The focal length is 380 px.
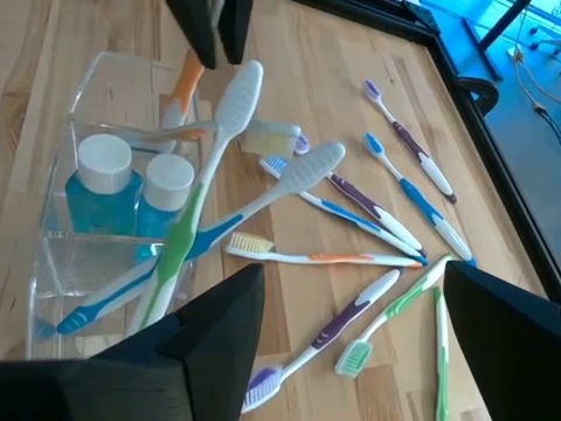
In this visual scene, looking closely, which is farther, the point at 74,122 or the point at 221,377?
the point at 74,122

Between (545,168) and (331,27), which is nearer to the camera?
(331,27)

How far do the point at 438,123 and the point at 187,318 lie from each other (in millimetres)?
495

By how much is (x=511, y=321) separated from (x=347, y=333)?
22.8cm

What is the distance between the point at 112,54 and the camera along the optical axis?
348 millimetres

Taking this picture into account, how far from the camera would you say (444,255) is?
0.361 meters

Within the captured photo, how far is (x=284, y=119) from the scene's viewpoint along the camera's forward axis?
0.384 metres

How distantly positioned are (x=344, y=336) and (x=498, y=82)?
308.1cm

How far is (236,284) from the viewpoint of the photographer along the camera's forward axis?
0.089 meters

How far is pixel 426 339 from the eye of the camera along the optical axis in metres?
0.306

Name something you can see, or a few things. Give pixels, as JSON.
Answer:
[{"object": "orange-handled brush", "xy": [187, 81]}]

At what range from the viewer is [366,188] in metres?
0.374

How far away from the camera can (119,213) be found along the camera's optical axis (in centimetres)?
20.9

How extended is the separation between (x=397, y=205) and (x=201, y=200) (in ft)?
0.851

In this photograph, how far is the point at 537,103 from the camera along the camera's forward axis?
2.769 metres

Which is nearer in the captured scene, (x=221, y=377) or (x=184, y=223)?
(x=221, y=377)

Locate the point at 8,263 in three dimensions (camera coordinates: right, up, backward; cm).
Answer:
(-15.6, -3.1, -23.8)

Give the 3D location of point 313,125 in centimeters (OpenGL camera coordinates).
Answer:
(3.6, 8.8, -39.4)
